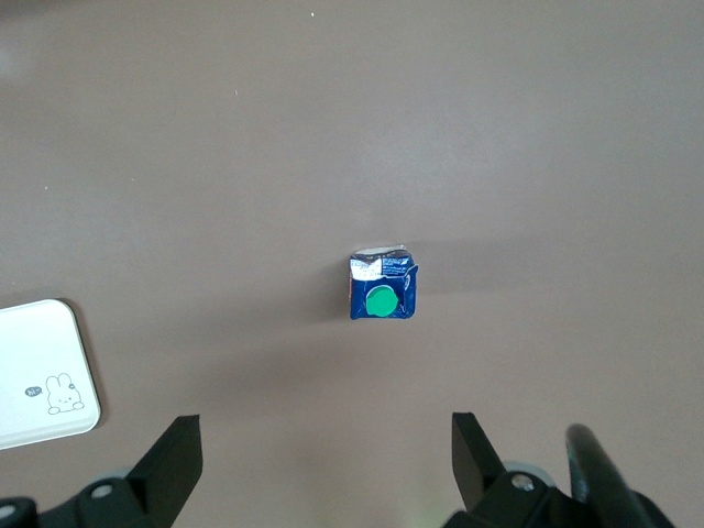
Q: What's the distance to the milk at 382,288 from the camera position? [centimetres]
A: 44.4 cm.
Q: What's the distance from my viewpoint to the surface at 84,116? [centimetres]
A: 63.0 cm.
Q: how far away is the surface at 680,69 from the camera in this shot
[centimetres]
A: 60.2 cm.
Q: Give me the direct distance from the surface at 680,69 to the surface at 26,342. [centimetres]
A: 105.9 cm.
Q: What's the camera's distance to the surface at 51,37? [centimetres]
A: 61.8 cm.
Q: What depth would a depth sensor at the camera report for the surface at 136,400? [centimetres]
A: 67.9 cm.
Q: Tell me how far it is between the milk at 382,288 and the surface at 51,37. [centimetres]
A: 61.8 cm.
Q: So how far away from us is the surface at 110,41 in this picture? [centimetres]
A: 61.7 cm.
